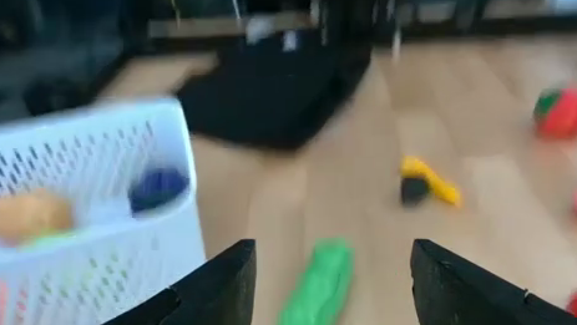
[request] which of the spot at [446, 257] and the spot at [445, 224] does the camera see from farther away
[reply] the spot at [445, 224]
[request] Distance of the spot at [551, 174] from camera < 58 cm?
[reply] yes
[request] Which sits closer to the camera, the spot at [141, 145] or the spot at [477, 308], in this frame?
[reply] the spot at [477, 308]
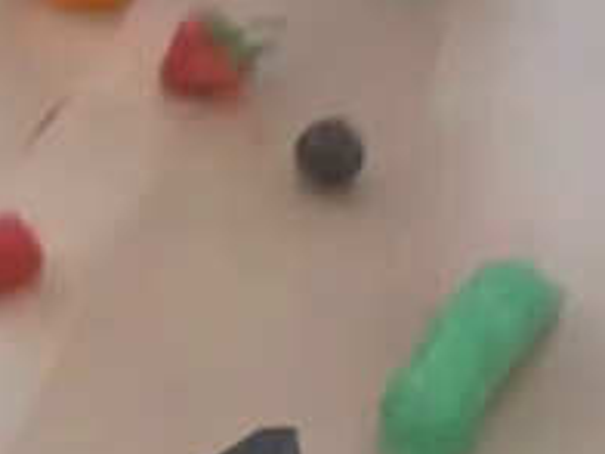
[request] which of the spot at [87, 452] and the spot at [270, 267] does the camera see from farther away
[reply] the spot at [270, 267]
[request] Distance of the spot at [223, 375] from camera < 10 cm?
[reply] no
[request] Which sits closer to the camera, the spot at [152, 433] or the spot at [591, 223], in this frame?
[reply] the spot at [152, 433]
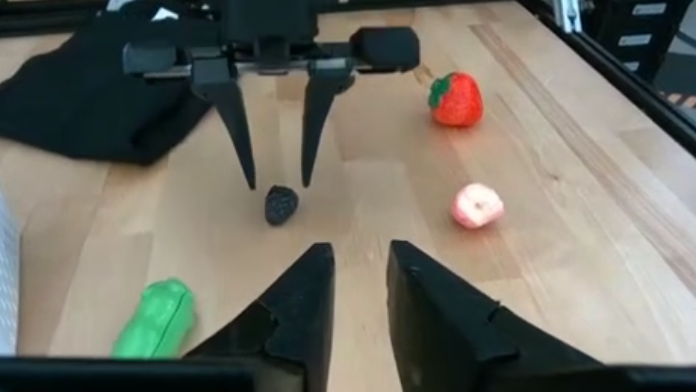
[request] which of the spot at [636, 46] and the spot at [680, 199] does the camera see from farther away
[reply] the spot at [636, 46]
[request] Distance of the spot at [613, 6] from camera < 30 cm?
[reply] no
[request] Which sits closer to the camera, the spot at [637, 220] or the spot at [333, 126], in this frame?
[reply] the spot at [637, 220]
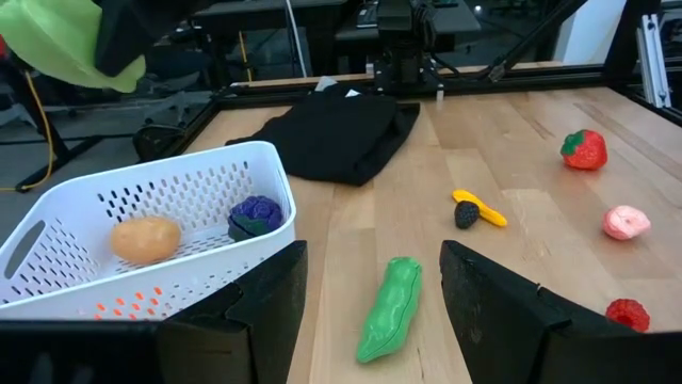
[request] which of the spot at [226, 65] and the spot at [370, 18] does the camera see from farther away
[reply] the spot at [226, 65]
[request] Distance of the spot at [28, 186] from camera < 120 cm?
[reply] no
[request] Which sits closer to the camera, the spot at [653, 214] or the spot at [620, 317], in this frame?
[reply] the spot at [620, 317]
